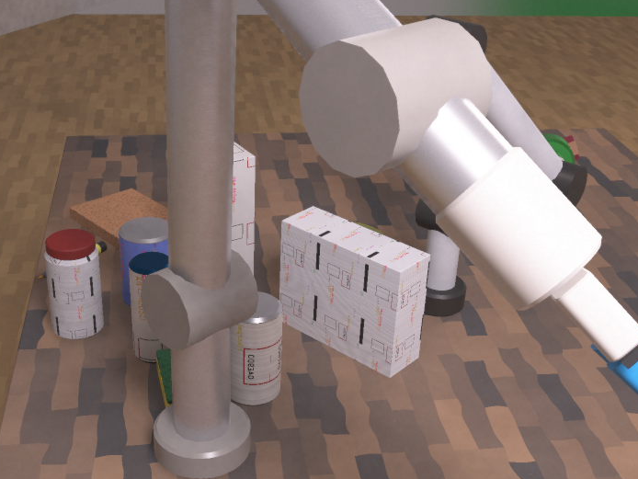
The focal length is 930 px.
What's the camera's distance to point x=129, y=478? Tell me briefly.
Depth: 966 mm.
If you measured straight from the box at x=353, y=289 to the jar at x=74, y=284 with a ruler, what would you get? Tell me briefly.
Best guess: 346 mm.
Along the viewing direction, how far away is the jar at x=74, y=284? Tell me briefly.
It's about 1143 mm away.
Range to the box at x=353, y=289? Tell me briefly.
It's roughly 1135 mm from the lens.
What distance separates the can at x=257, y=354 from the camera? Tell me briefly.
Close to 1046 mm.
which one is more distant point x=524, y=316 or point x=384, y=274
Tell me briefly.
Point x=524, y=316 is the more distant one.
